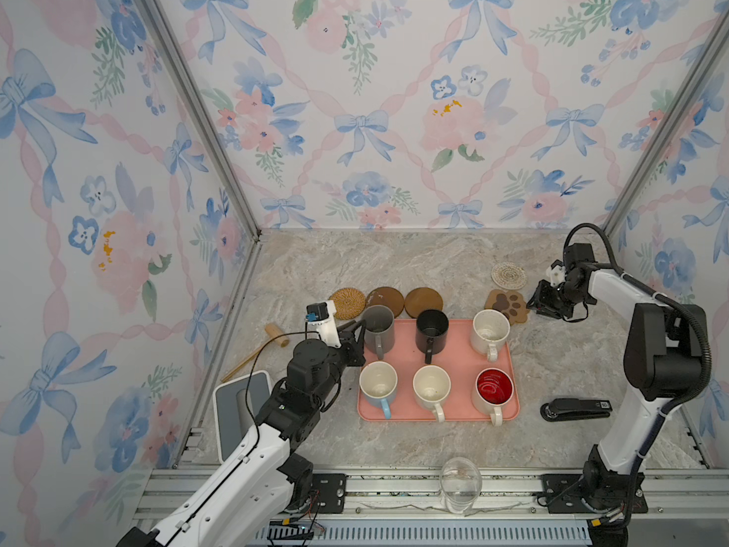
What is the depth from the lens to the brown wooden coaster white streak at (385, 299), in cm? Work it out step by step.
Edges: (367, 292), (403, 306)
True span ≈ 11.3 cm
Span in the image = √((403 − 367)² + (306 − 292)²) = 39 px
Focal length ≈ 370 px
Distance = focal length × true span / span in the image = 370 × 11.3 / 39 = 107.2 cm
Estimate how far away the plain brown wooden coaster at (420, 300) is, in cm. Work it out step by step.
Edges: (404, 306), (437, 295)
True span ≈ 10.3 cm
Span in the image = √((437 − 404)² + (306 − 295)²) = 35 px
Distance = focal length × true span / span in the image = 370 × 10.3 / 35 = 108.9 cm
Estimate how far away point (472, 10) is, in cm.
78.8
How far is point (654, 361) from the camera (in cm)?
52.8
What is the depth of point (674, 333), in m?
0.570
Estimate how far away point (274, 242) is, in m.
1.205
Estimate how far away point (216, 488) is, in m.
0.478
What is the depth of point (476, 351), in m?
0.939
